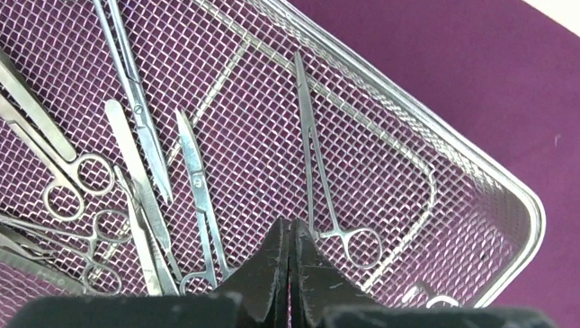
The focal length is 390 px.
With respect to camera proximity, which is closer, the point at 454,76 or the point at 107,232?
the point at 454,76

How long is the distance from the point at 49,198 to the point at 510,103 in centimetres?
30.0

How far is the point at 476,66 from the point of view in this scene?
229mm

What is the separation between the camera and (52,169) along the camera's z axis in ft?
0.820

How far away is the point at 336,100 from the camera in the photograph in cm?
23.7

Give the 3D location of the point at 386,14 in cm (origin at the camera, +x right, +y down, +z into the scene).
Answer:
(5.6, -8.6, 22.6)

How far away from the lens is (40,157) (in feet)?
0.816

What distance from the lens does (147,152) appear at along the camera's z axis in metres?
0.243

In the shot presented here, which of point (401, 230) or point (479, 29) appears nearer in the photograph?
point (479, 29)

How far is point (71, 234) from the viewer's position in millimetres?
259

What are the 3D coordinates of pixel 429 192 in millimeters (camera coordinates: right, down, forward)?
(89, 18, 246)

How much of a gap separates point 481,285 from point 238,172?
15.2 centimetres

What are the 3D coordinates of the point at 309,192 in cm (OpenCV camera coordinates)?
(1.3, 1.8, 24.8)

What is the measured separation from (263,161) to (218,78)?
0.057m

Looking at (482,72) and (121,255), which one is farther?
(121,255)

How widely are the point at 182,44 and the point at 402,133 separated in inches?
5.63

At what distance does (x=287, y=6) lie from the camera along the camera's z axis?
0.165 meters

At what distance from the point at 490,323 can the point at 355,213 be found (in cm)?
22.1

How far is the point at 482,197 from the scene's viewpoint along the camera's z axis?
0.784 ft

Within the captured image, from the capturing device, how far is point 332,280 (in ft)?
0.275

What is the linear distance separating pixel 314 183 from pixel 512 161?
124 millimetres
